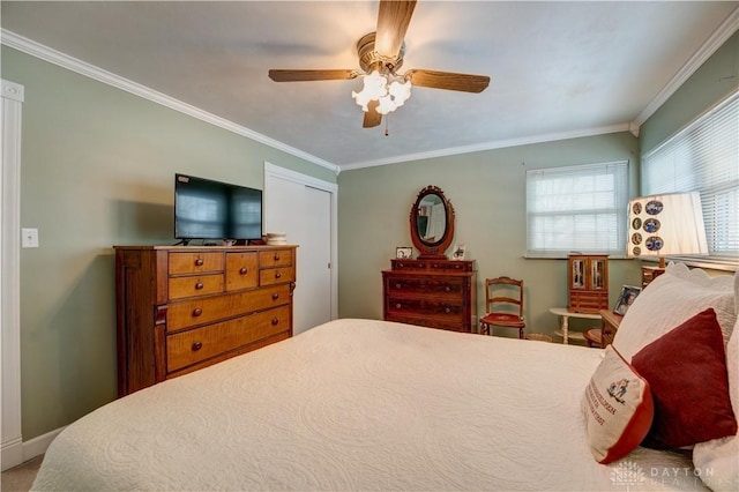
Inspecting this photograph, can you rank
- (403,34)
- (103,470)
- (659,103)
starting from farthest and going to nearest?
(659,103)
(403,34)
(103,470)

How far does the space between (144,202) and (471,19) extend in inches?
98.7

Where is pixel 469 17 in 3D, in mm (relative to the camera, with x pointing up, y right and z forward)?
(1169, 512, 1594)

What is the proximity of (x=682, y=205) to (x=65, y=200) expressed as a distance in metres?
3.71

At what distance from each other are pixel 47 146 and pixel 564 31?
308 cm

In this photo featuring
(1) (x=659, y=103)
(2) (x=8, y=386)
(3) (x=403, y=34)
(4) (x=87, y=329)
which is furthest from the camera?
(1) (x=659, y=103)

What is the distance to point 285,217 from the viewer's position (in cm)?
368

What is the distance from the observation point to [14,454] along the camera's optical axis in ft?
5.73

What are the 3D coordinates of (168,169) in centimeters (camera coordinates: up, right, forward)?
(62, -163, 251)

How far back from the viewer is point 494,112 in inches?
108

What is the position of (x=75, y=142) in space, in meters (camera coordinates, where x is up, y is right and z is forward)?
(0.67, -1.90, 2.01)

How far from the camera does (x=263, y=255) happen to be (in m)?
2.66

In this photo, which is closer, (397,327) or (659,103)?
(397,327)

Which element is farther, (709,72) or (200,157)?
(200,157)

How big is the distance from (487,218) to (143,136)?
3381mm

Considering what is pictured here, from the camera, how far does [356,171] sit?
4.43 metres

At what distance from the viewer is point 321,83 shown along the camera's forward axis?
222 centimetres

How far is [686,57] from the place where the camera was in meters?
1.92

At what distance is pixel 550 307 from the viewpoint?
3316 millimetres

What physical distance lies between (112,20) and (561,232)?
392 centimetres

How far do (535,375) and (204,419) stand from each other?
120 cm

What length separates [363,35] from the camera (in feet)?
5.64

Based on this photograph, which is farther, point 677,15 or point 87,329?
point 87,329
